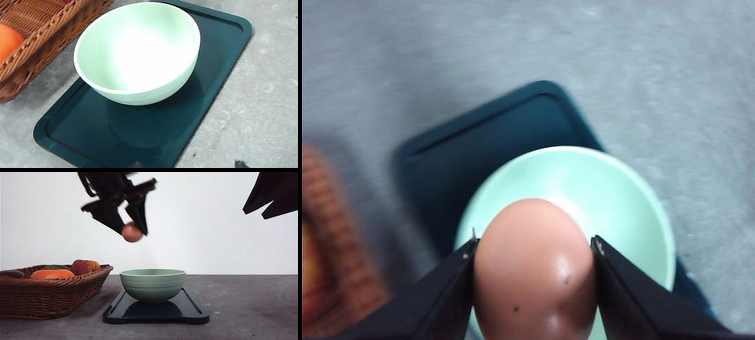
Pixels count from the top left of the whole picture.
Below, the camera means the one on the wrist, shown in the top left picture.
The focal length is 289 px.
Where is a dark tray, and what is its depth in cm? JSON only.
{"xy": [169, 135], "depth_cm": 30.7}
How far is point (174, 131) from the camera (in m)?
0.308
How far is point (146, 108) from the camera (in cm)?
32.9
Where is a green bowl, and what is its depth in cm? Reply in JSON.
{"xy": [137, 51], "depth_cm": 35.5}
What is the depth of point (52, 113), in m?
0.334
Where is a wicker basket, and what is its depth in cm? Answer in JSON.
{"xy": [33, 10], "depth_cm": 44.7}
